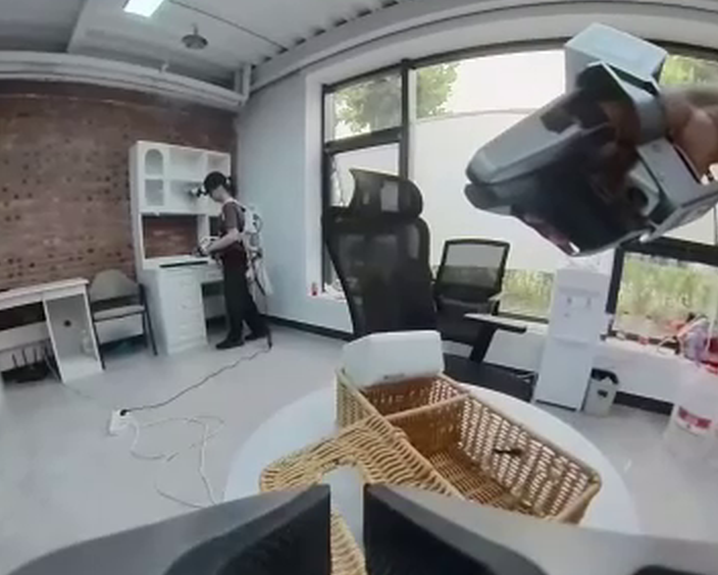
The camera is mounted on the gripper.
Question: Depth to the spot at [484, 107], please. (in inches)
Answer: 93.9 in

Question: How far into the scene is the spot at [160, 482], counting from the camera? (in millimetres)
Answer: 985 mm

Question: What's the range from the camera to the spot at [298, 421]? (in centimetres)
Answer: 42.0 cm

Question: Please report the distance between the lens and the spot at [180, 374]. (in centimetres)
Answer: 206.9 cm

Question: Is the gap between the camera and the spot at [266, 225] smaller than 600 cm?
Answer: Yes

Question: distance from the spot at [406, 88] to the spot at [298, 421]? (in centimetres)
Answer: 307.3 cm

